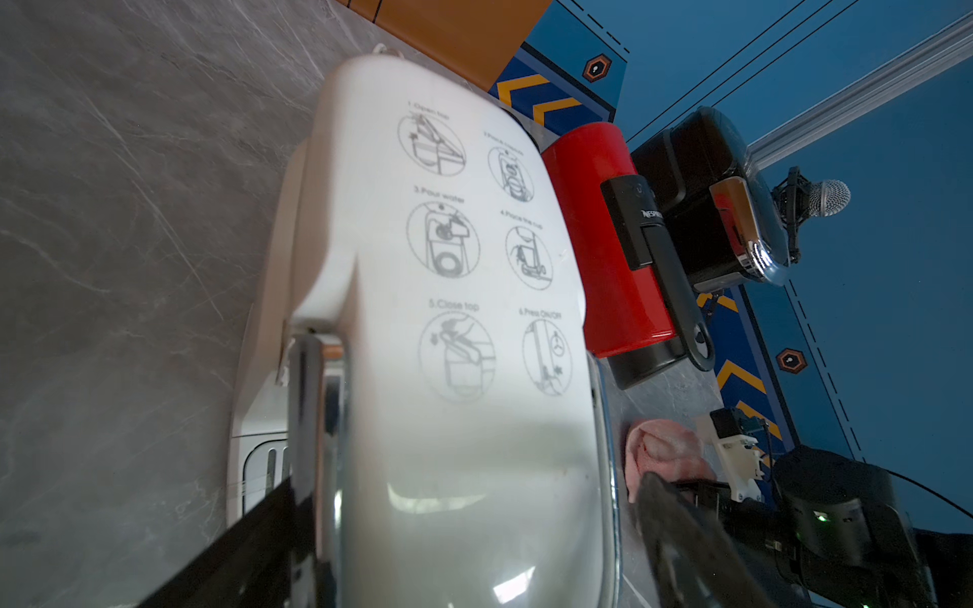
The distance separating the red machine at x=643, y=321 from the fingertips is 20.7 cm.
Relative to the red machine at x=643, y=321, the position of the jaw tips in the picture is lower.
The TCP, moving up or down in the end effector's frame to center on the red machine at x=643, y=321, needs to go 4.2 cm down.
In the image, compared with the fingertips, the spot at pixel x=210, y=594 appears lower.
